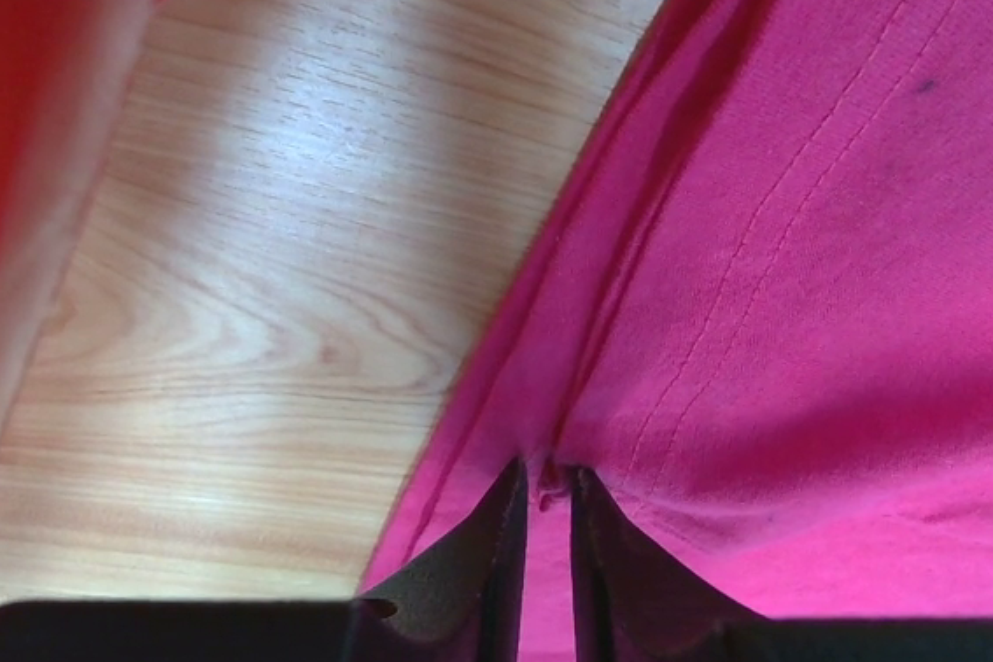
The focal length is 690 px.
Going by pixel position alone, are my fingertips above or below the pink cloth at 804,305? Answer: Below
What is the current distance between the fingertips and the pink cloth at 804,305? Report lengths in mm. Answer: About 64 mm
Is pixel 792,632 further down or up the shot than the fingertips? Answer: Down
